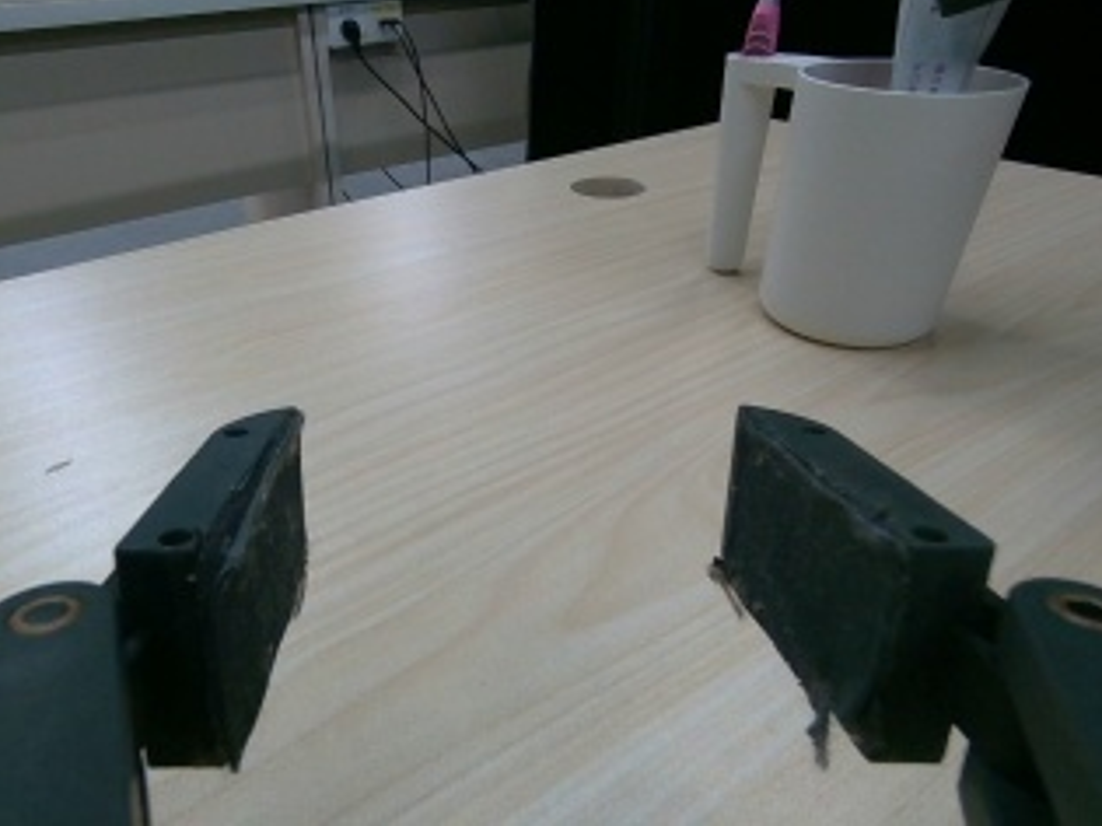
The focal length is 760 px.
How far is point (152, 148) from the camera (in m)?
1.412
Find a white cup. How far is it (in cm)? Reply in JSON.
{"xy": [893, 152], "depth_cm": 25.7}
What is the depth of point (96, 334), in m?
0.336
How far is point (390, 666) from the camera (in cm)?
17.9
